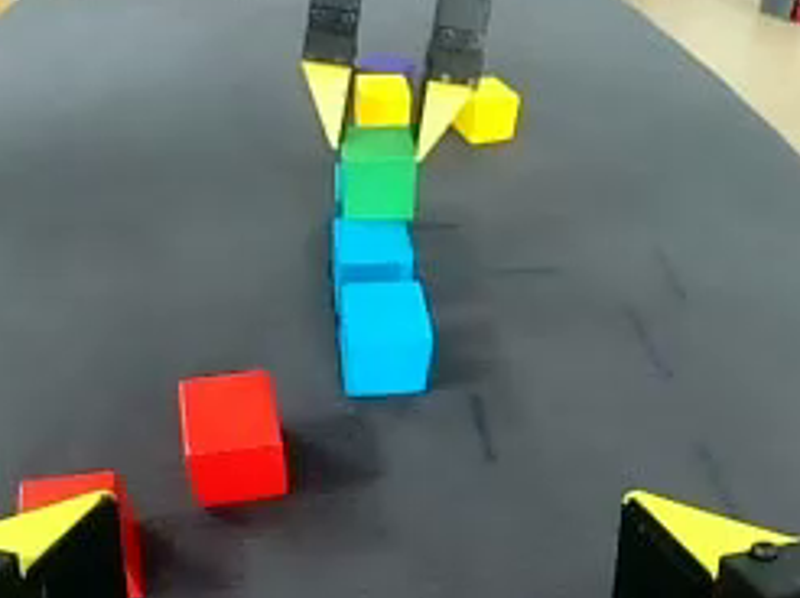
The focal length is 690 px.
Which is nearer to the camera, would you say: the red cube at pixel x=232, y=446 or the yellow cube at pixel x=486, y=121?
The closer one is the red cube.
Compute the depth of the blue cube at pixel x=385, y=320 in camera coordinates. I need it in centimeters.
24.2 centimeters or so.
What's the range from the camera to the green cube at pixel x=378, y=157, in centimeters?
Close to 27.3 centimeters.
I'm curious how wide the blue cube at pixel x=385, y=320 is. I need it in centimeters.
Approximately 3.2 centimeters.
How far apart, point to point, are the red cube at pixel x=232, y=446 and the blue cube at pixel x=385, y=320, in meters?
~0.074 meters
